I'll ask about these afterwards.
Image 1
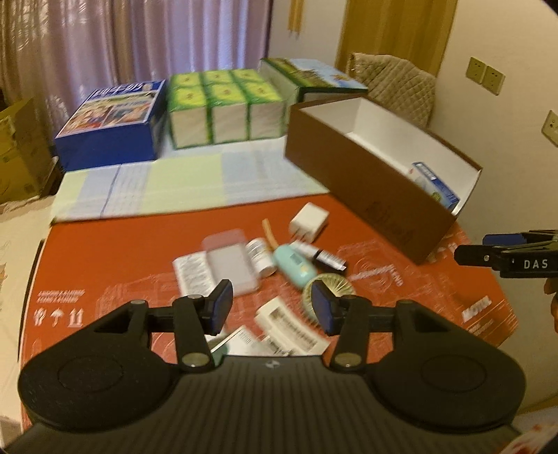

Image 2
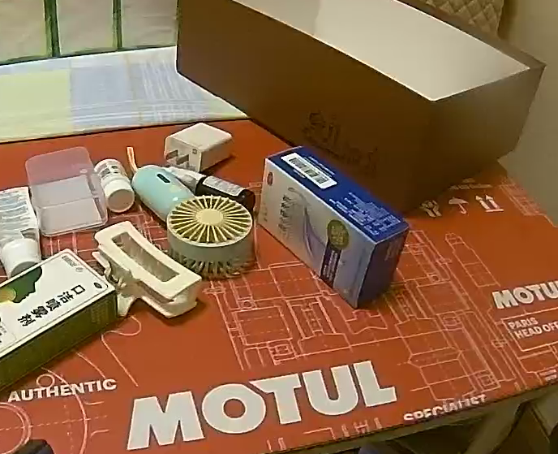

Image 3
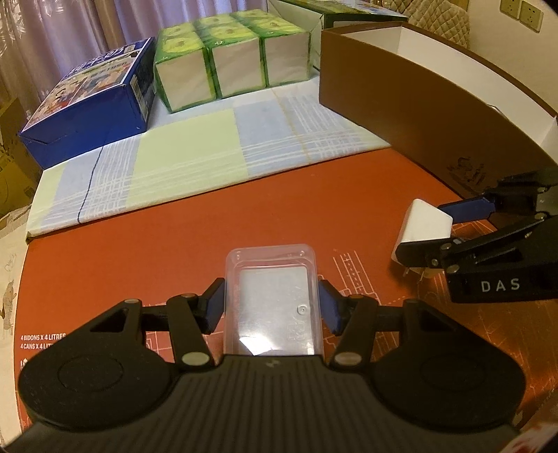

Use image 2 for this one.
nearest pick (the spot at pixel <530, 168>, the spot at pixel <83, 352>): the spot at pixel <83, 352>
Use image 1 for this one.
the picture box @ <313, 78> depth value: 551 mm
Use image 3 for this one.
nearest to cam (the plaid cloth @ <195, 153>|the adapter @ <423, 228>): the adapter
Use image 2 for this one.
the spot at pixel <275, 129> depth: 617 mm
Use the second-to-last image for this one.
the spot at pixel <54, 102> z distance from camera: 618 mm
